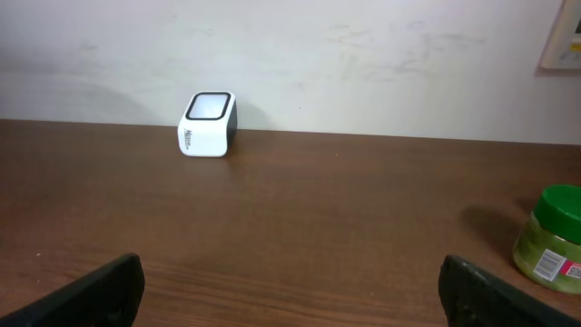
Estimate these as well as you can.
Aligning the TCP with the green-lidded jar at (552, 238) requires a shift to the right.
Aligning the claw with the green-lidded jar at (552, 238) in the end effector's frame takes 23.9 centimeters right and 10.1 centimeters down.
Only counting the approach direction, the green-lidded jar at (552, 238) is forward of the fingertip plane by 14.2 centimeters.
